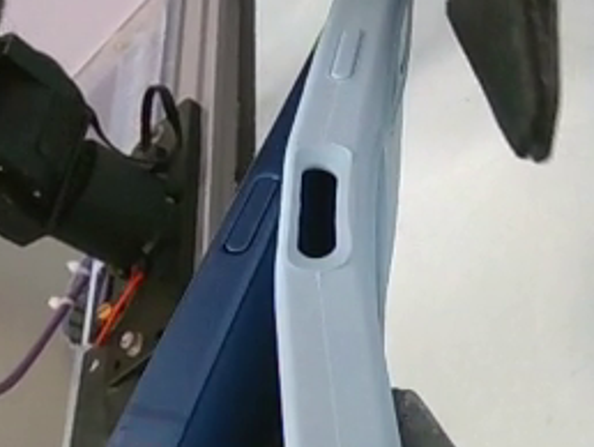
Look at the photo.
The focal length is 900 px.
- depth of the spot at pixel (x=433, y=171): 39.0cm
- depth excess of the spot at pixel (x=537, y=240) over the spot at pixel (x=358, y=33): 17.5cm
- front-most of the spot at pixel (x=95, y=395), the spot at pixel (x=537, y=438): the spot at pixel (x=537, y=438)
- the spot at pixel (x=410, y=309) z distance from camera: 35.8cm
